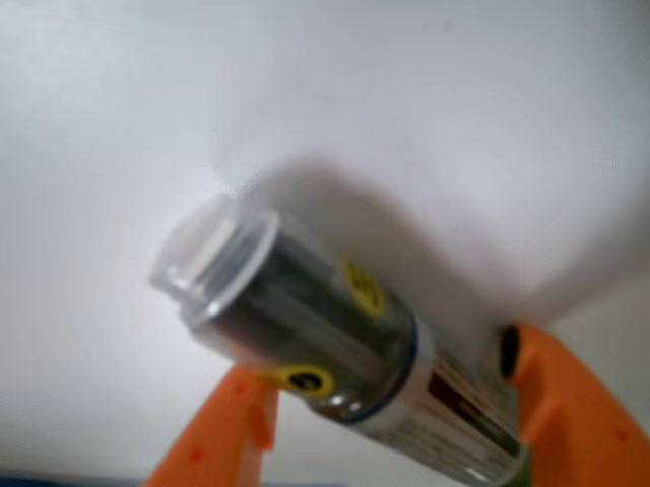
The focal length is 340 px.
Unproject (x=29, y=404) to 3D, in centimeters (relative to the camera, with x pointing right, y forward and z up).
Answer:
(-9.5, 10.6, -4.8)

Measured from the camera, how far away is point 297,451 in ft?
0.380

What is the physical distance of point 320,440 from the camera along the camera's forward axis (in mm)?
113

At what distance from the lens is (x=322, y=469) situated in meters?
0.119

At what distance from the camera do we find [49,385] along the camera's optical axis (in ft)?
0.337

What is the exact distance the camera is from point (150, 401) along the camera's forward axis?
0.106 meters

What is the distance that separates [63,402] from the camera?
0.347 ft

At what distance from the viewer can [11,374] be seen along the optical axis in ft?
0.332

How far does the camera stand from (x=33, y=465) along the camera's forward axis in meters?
0.118

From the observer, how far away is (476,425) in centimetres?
8.9

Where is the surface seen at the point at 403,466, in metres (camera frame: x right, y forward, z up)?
(0.023, 0.118, -0.074)

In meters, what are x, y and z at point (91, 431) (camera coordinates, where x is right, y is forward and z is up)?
(-0.079, 0.111, -0.059)
